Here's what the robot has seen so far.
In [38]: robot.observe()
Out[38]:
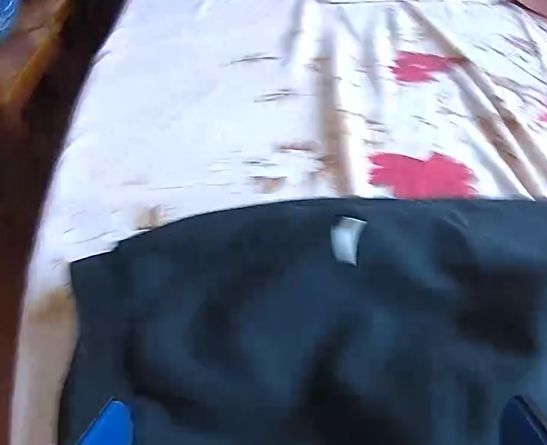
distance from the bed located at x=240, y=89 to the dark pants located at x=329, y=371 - 15.2 in
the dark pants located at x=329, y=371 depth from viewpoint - 9.6 in
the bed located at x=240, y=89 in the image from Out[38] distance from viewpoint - 21.0 in
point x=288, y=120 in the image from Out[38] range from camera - 18.9 in
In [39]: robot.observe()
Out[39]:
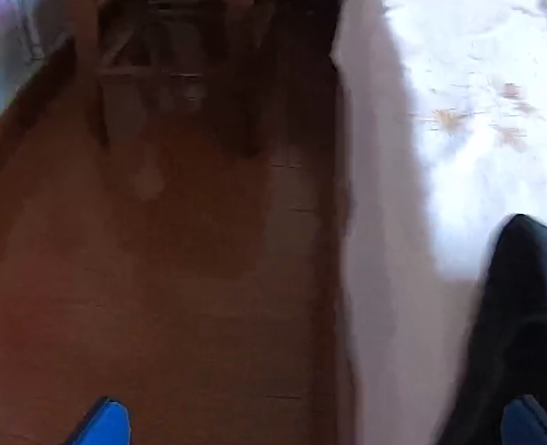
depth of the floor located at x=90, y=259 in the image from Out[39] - 34.2 in
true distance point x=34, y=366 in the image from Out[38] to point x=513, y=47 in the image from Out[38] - 31.2 in
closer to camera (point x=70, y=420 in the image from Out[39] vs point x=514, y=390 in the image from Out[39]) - point x=514, y=390 in the image from Out[39]
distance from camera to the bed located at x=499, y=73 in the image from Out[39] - 14.9 in
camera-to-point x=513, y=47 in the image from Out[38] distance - 25.8 in
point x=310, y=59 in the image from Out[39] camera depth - 55.4 in
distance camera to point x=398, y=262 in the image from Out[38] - 11.2 in
